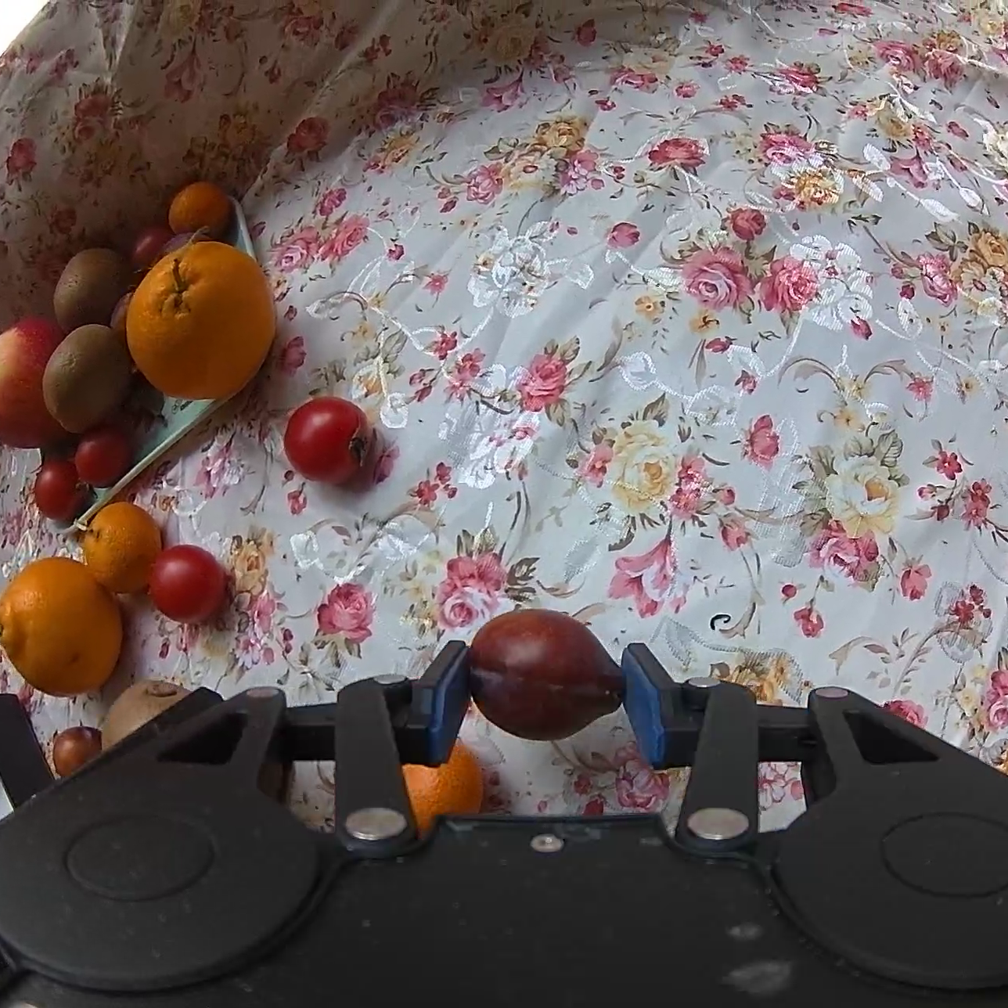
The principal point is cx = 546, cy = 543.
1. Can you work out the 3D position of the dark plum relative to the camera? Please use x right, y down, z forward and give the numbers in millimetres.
(-1, 37, 129)
